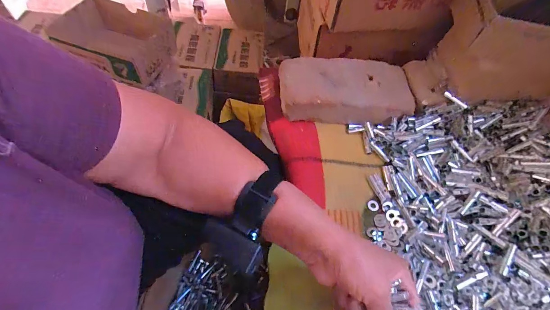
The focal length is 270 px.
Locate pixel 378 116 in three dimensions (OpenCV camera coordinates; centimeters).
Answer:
(17.8, -6.5, 47.1)

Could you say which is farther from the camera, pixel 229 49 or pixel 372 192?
pixel 229 49

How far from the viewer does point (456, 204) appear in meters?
0.40

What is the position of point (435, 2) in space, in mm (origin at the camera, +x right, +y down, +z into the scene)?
(268, -255, 458)

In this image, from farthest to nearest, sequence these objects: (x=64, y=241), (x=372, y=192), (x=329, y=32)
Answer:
(x=329, y=32) > (x=372, y=192) > (x=64, y=241)

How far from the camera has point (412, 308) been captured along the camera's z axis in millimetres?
265

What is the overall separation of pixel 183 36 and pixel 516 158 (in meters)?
0.80

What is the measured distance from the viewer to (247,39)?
0.79 metres

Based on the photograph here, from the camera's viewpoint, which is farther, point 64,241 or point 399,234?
point 399,234

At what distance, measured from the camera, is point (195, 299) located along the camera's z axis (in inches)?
20.21

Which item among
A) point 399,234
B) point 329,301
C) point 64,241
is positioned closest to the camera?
point 64,241

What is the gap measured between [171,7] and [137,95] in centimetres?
100.1

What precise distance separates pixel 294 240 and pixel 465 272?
0.25 metres

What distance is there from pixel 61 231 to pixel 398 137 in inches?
17.95

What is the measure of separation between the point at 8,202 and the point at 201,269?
0.45 m

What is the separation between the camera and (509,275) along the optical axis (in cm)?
34.5

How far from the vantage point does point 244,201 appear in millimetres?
287

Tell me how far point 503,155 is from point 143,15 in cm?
74.0

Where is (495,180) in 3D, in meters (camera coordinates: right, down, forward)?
(0.342, 0.039, 0.424)

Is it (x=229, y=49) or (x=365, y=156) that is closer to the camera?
(x=365, y=156)

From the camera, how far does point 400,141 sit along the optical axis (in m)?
0.46

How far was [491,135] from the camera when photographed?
1.592 ft

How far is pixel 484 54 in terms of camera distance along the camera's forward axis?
1.426 feet
